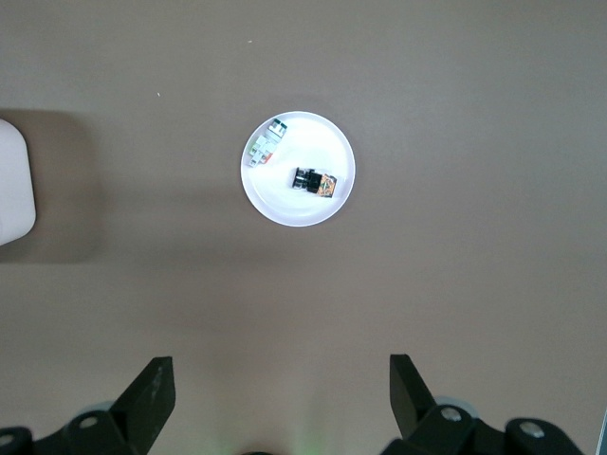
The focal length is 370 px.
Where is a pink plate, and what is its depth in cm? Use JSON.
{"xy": [285, 203], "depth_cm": 61.9}
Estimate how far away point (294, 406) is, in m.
0.698
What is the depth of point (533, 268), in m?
0.644
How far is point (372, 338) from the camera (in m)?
0.670
